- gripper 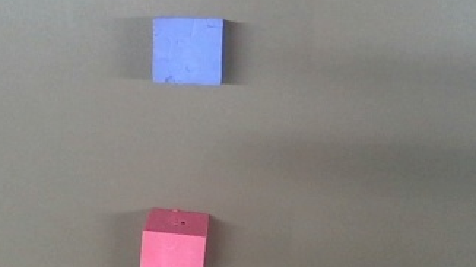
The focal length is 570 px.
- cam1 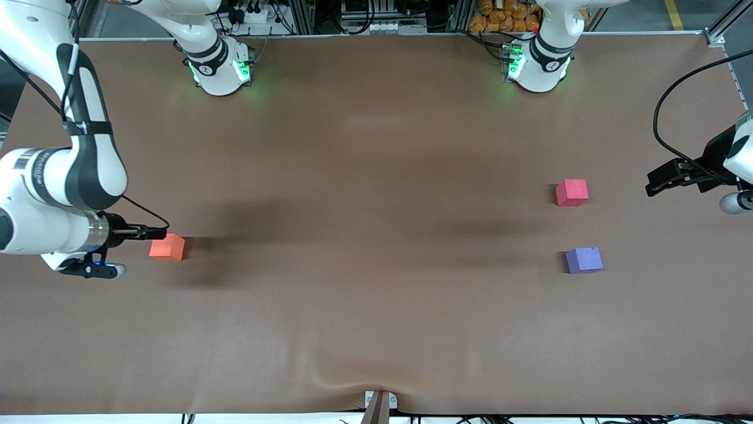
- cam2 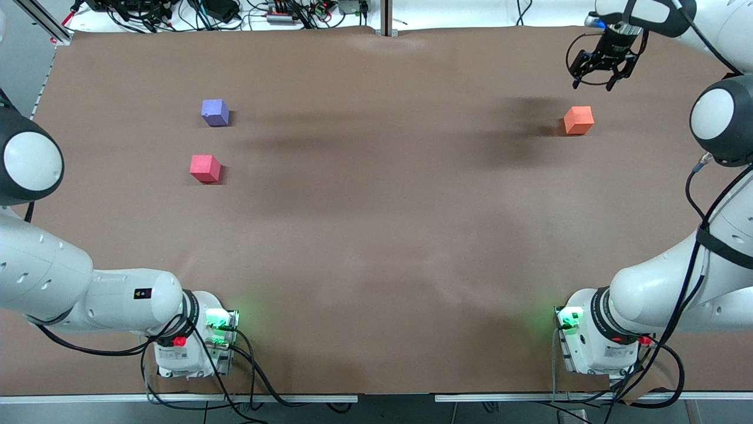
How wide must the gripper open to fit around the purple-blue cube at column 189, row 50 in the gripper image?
~6.5 centimeters

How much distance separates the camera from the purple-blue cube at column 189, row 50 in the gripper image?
~50.3 centimeters

